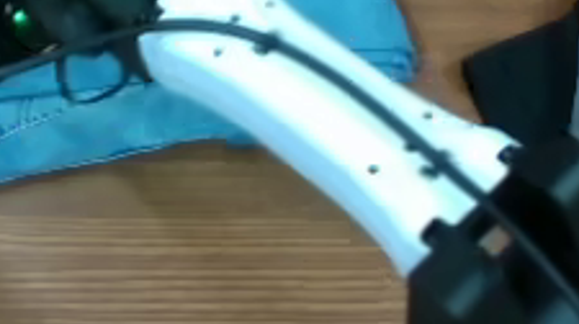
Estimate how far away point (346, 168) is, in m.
0.497
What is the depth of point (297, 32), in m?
0.529
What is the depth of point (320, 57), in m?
0.518
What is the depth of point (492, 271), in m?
0.453
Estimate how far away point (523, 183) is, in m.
0.485
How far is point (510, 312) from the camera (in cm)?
46.3
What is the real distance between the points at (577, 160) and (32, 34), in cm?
33.8
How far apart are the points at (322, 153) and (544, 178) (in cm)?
9.1
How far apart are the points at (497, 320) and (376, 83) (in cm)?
11.3
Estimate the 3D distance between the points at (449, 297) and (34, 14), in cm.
31.4
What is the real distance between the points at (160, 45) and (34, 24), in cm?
15.4
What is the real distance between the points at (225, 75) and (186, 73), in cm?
2.9
